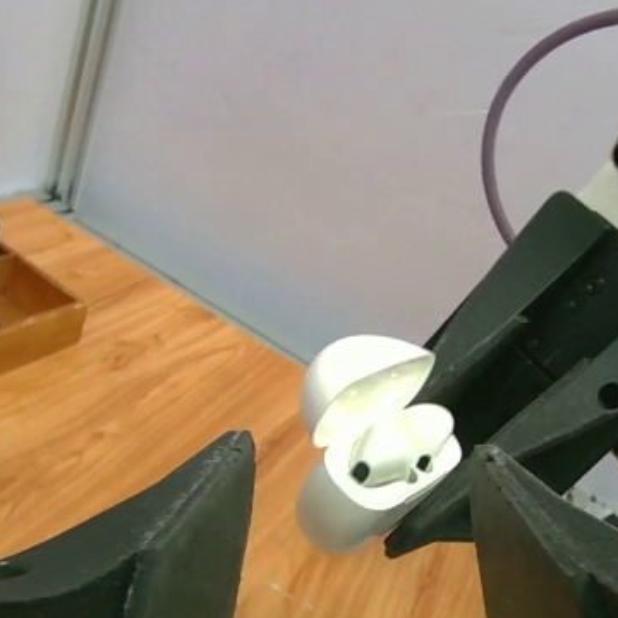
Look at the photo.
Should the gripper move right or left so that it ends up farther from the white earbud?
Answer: Left
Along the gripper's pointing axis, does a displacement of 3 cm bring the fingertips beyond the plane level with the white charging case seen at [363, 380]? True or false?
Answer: True
